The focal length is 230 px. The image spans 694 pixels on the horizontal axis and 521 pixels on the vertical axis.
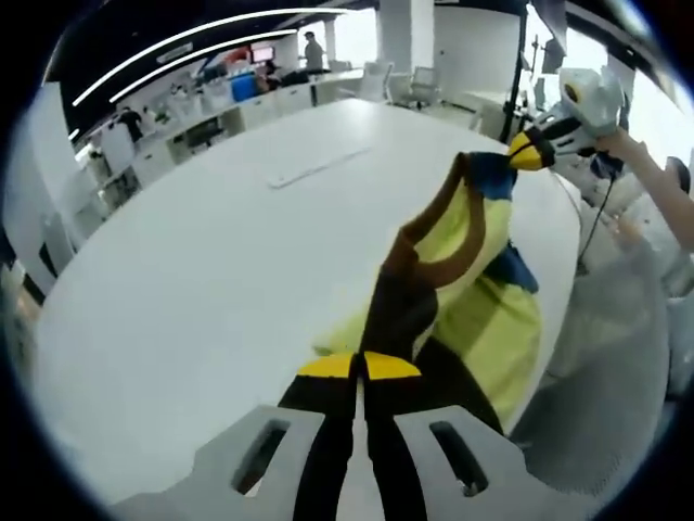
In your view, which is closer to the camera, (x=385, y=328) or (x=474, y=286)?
(x=385, y=328)

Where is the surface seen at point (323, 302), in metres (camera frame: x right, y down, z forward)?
(-0.041, 0.058, 0.284)

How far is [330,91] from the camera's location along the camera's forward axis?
2661 millimetres

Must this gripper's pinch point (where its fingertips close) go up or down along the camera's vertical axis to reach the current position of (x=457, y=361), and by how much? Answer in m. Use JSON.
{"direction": "down", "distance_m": 0.066}

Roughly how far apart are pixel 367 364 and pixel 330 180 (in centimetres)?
43.1

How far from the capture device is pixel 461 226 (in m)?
0.182

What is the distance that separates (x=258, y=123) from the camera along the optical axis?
186.3cm

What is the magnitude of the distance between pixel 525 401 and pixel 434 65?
5.550 metres

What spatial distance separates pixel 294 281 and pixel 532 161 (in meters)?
0.343

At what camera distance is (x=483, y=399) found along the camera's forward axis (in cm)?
18.2

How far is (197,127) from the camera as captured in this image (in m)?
2.106

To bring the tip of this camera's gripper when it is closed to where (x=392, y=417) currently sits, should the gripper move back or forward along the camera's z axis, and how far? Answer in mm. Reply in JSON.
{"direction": "back", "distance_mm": 66}

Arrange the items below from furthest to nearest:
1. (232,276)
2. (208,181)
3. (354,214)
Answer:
(208,181) → (354,214) → (232,276)

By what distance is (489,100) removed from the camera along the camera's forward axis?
1.493 meters

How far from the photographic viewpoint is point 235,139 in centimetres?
75.9

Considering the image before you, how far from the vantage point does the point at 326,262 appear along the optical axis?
325 mm

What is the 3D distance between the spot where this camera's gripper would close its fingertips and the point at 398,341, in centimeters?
2.7

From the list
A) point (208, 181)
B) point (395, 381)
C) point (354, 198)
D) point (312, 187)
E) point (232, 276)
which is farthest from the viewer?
point (208, 181)

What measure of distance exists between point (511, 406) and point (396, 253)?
0.753ft

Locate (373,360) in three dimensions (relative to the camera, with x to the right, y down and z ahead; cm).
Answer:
(0.8, 4.9, 10.0)

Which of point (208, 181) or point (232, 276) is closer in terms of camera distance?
point (232, 276)

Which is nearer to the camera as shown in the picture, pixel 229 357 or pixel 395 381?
pixel 395 381

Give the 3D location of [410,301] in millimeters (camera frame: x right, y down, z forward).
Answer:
(33, 28, 138)

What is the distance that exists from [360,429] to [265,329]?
0.163 m

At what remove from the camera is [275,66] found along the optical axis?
3.266 meters

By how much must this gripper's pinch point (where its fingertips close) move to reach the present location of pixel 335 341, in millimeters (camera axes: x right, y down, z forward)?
(-20, 40, 108)

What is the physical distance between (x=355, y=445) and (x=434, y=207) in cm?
23.0
